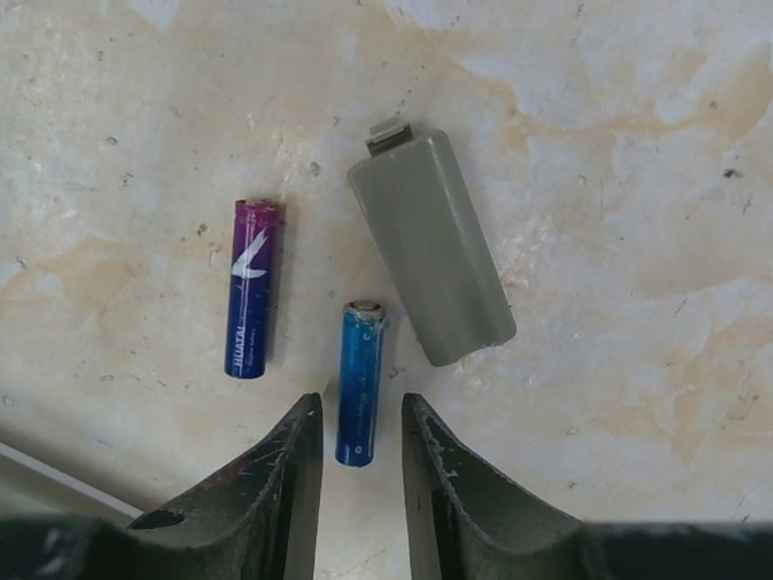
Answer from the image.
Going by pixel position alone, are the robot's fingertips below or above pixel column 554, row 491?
above
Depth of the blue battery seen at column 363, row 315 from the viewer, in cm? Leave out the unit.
13.9
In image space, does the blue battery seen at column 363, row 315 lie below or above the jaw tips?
above
